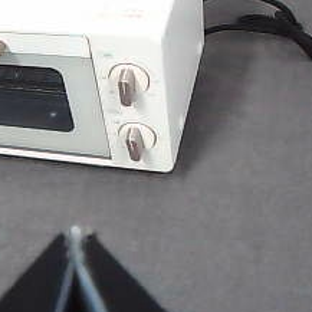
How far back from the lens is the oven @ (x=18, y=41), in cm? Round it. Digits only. 56
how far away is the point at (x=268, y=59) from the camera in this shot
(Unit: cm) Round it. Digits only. 81
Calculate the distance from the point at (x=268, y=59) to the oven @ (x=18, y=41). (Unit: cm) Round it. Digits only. 36
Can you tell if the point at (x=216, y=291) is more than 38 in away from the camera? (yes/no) no
